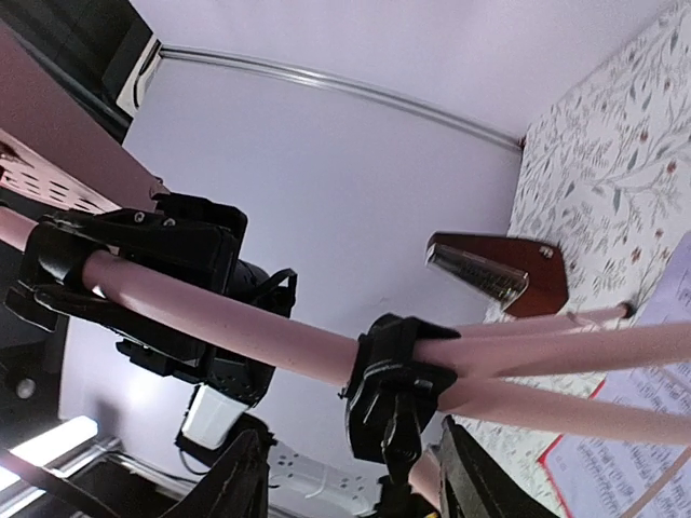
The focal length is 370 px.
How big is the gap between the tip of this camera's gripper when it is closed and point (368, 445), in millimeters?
31

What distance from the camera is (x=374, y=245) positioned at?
2.578ft

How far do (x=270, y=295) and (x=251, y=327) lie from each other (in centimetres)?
15.5

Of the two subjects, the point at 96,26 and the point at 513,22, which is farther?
the point at 96,26

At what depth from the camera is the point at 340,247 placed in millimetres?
784

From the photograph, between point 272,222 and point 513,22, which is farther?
point 272,222

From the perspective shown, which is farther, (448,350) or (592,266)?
(592,266)

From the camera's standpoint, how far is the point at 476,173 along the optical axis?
0.803 meters

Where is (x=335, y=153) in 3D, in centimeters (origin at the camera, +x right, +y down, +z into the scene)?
(-2.7, -23.0, 79.9)

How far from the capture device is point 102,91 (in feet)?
6.672

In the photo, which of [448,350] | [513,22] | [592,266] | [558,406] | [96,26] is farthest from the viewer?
[96,26]

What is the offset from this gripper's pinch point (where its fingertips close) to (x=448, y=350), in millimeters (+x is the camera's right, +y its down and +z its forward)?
(29, -24, 12)

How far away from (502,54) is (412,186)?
1.149ft

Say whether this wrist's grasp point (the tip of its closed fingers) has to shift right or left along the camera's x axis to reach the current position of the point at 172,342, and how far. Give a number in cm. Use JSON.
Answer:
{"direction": "left", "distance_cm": 8.3}

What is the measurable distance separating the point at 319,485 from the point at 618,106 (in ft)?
2.280

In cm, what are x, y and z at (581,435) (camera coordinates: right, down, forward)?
(10.4, 7.9, 12.7)

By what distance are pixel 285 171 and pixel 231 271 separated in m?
0.635

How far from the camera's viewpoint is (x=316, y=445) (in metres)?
0.757

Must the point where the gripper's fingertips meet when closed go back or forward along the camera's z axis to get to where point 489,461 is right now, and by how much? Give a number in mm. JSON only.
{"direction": "back", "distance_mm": 23}

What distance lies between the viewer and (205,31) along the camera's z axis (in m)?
0.704

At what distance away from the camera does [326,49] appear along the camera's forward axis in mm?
690

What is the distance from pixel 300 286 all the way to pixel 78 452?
2.132ft

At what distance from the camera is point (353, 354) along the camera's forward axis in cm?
12.6

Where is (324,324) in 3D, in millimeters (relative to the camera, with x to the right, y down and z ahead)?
(-49, 142, 772)

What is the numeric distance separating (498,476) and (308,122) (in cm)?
82.9

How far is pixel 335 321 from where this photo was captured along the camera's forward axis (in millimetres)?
773

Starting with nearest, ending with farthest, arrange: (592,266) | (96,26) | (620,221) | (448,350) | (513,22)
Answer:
(448,350) → (620,221) → (592,266) → (513,22) → (96,26)
